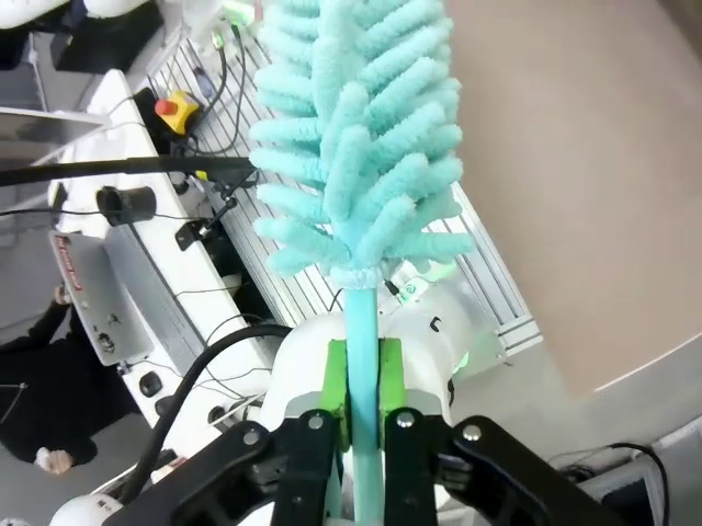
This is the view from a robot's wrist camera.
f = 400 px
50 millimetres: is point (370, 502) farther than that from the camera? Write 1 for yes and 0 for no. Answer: 1
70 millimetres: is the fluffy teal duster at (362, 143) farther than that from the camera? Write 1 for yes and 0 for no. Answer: 1
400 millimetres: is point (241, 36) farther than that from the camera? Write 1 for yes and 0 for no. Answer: 1
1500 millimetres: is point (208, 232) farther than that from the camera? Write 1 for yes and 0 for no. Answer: 0
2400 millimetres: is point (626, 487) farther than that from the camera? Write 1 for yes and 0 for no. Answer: 0
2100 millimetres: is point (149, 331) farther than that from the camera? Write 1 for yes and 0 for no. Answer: 0
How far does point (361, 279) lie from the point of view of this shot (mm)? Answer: 112 millimetres
